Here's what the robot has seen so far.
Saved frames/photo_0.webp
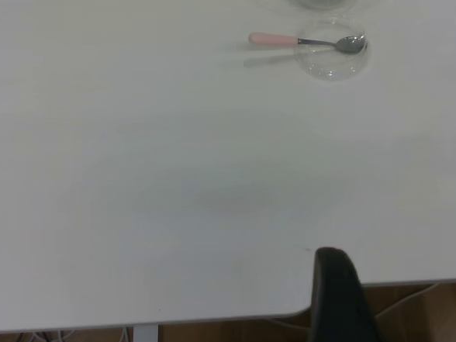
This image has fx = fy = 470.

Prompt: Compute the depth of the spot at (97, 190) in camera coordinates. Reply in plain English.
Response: The spot at (97, 190) sits 49.9 centimetres from the camera.

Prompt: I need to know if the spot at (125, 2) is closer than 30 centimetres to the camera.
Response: Nope

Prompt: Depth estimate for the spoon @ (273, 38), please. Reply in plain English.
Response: The estimated depth of the spoon @ (273, 38) from the camera is 55.3 centimetres.

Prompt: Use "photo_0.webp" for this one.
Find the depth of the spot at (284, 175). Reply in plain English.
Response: The spot at (284, 175) is at a depth of 50.3 centimetres.

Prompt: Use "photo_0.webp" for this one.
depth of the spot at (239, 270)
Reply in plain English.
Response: The spot at (239, 270) has a depth from the camera of 46.1 centimetres.

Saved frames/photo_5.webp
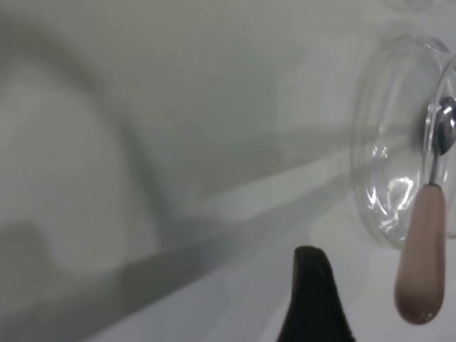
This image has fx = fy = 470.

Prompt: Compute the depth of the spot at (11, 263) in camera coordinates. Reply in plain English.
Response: In this image, the depth of the spot at (11, 263) is roughly 9.3 centimetres.

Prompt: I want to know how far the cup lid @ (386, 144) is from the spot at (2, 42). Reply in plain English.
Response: Straight-line distance, the cup lid @ (386, 144) to the spot at (2, 42): 15.1 centimetres.

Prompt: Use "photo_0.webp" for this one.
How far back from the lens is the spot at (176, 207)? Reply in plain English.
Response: The z-distance from the camera to the spot at (176, 207) is 49.0 centimetres.

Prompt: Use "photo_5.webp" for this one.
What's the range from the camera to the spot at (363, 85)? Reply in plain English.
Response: The range from the camera to the spot at (363, 85) is 17.8 centimetres.

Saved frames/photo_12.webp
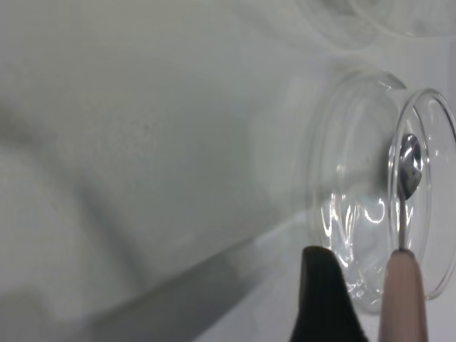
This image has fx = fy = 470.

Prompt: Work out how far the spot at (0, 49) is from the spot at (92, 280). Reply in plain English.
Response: The Euclidean distance from the spot at (0, 49) to the spot at (92, 280) measures 4.5 centimetres.

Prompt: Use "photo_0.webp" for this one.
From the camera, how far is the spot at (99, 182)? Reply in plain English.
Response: The camera sees the spot at (99, 182) at a depth of 50.3 centimetres.

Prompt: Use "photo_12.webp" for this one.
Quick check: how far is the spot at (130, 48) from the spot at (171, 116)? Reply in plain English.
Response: In the real scene, the spot at (130, 48) and the spot at (171, 116) are separated by 1.8 centimetres, point to point.

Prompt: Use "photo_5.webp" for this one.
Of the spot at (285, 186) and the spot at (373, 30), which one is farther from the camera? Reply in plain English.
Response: Of the spot at (373, 30) and the spot at (285, 186), the camera is farther from the spot at (373, 30).

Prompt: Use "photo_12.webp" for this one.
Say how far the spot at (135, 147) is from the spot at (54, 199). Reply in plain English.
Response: The spot at (135, 147) and the spot at (54, 199) sit about 2.1 centimetres from each other.

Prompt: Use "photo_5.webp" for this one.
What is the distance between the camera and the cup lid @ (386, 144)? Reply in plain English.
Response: Along the camera's viewing axis, the cup lid @ (386, 144) is 19.5 centimetres out.

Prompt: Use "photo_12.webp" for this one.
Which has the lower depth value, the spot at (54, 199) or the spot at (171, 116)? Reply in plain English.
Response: Between the spot at (54, 199) and the spot at (171, 116), the one more in the foreground is the spot at (54, 199).

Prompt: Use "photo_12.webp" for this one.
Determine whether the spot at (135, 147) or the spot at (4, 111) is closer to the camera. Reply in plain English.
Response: Checking the spot at (135, 147) against the spot at (4, 111), the one with less depth is the spot at (4, 111).

